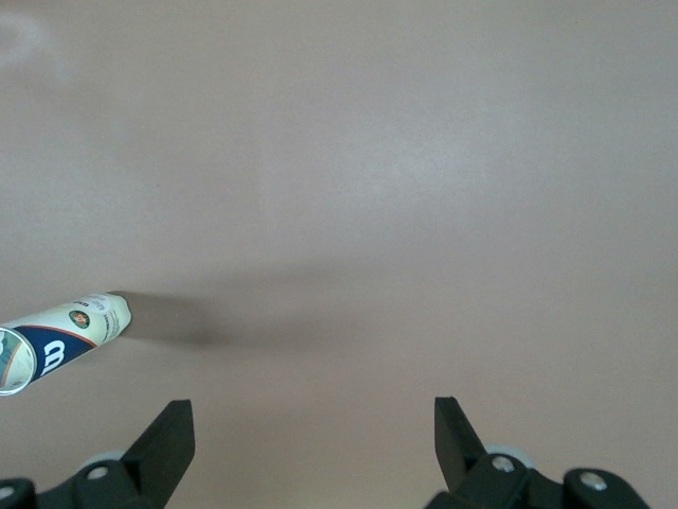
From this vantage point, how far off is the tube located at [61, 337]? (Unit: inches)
19.1 inches

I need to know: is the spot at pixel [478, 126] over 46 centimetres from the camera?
yes

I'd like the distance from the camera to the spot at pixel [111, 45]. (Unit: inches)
23.4 inches

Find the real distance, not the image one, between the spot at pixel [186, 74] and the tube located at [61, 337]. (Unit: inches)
15.6 inches

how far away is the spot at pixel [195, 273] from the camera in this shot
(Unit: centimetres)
63.0 centimetres

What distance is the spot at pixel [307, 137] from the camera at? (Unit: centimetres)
60.3 centimetres

